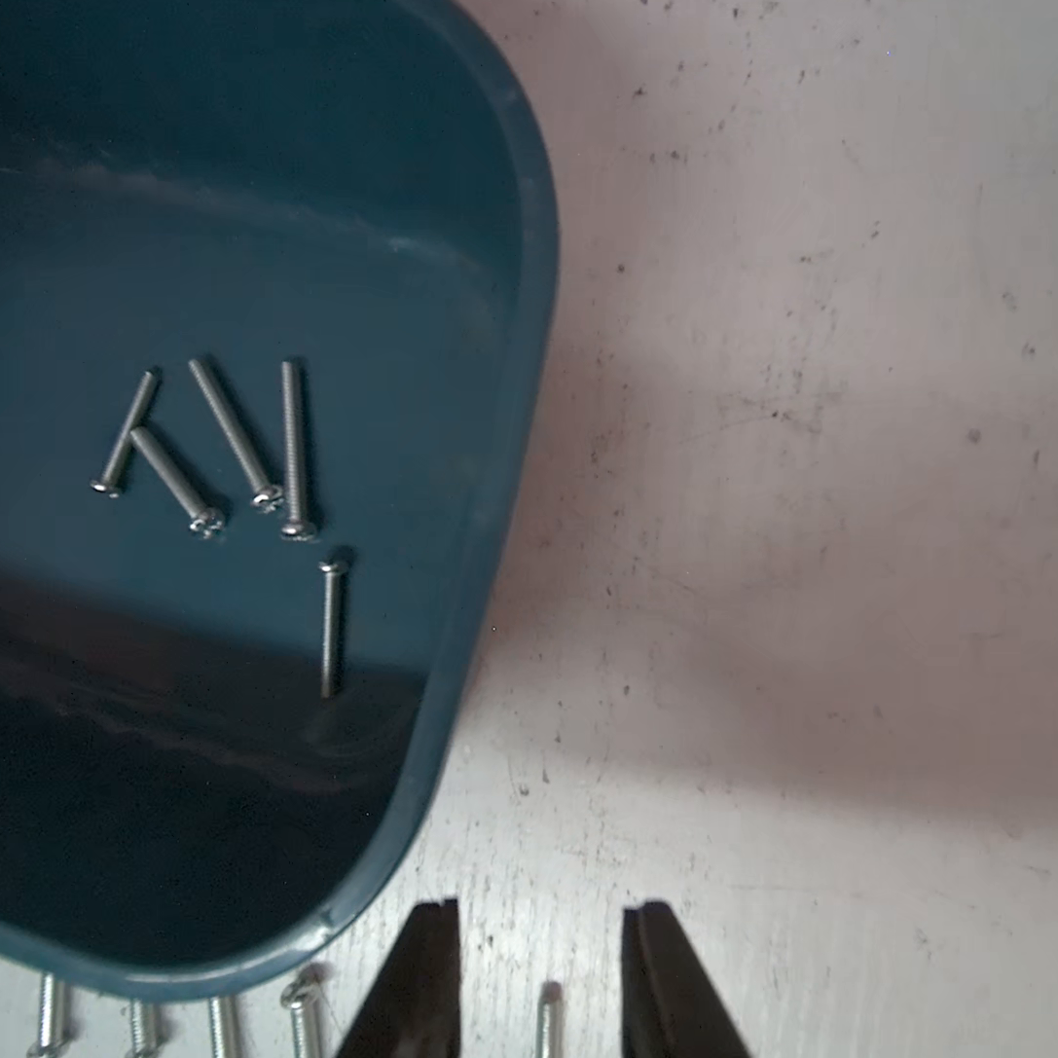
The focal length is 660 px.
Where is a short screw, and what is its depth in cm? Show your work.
Pixel: (108, 487)
Endpoints: (103, 493), (159, 375)
Size in the image = √((159 − 103)² + (493 − 375)²) = 131 px
Physical size ≈ 3.3 cm
Depth = focal length × physical size ÷ size in the image = 660 × 3.3 ÷ 131 = 16.6 cm
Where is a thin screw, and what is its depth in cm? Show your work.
Pixel: (205, 519)
Endpoints: (130, 434), (215, 532)
Size in the image = √((215 − 130)² + (532 − 434)²) = 130 px
Physical size ≈ 3.5 cm
Depth = focal length × physical size ÷ size in the image = 660 × 3.5 ÷ 130 = 17.8 cm
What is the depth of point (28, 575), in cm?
18.1
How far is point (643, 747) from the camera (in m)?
0.162
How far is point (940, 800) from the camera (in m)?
0.155
